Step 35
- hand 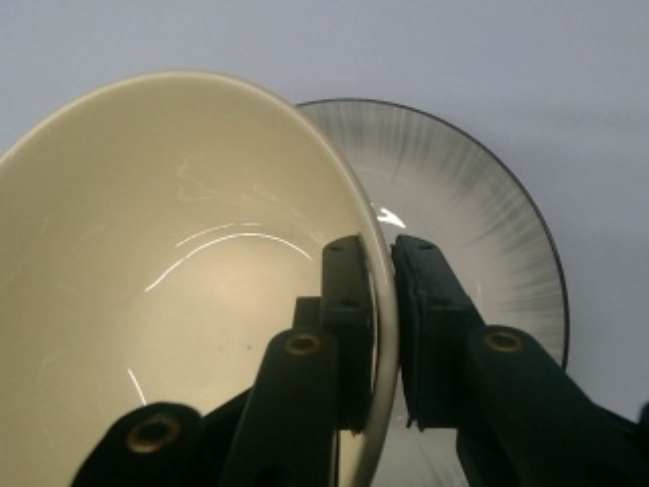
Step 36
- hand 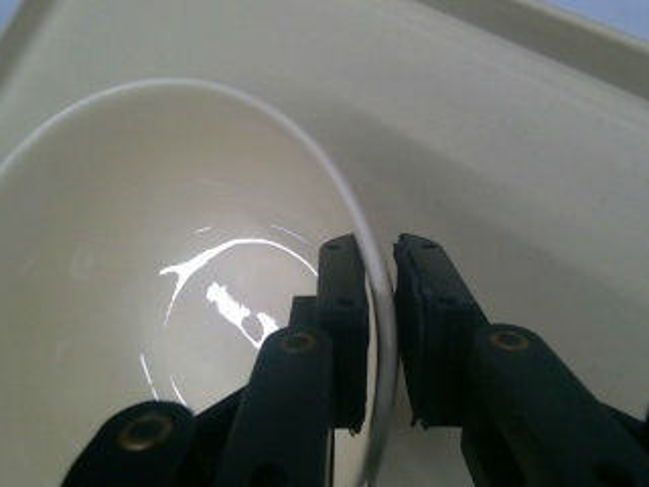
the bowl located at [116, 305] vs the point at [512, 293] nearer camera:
The point at [512, 293].
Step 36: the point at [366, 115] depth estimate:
15.3 cm.
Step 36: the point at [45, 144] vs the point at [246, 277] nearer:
The point at [45, 144].
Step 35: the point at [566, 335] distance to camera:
15.7 cm.
